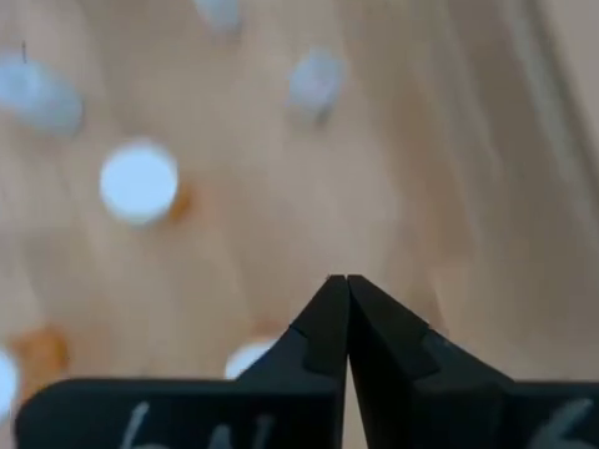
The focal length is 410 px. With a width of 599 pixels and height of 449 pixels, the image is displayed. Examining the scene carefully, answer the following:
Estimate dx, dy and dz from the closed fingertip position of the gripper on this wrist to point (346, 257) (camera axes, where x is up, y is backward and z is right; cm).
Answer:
(-0.7, -21.0, 2.4)

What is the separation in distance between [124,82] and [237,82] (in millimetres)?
85

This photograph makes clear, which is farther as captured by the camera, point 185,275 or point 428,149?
point 428,149

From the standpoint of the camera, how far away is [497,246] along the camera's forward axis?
1.091 feet

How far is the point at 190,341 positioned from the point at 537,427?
293 mm

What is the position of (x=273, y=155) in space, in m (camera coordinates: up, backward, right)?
(0.053, -0.317, -0.020)

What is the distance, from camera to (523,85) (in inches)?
13.51

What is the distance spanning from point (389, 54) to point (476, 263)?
0.608 feet

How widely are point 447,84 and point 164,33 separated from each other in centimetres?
23.0

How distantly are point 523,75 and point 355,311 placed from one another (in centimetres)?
34.6

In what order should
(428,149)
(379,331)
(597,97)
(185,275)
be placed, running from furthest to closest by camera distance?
(428,149) > (185,275) > (597,97) > (379,331)

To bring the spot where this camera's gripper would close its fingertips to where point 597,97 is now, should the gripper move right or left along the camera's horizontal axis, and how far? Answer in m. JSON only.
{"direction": "right", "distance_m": 0.126}

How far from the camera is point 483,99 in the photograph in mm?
338

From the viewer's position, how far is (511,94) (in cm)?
34.2

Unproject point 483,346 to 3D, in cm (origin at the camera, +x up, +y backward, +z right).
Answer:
(-9.9, -32.6, 15.0)

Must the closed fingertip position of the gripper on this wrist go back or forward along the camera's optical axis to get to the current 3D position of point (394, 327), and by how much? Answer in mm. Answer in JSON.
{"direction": "back", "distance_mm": 35}

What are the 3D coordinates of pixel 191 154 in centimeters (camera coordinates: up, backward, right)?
(5.3, -31.1, -8.1)

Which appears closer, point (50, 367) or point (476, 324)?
point (50, 367)

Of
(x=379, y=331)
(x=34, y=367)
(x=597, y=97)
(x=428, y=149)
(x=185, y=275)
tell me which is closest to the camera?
(x=379, y=331)

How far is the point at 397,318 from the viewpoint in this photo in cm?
7.7

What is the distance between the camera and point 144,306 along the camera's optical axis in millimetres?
300

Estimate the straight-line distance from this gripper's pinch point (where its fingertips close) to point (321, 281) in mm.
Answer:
208

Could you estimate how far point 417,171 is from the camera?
0.329 meters

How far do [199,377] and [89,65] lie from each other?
246mm

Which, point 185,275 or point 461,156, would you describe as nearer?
point 185,275

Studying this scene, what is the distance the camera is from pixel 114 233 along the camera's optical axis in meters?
0.301

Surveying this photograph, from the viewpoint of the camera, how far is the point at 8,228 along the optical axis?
29.3cm
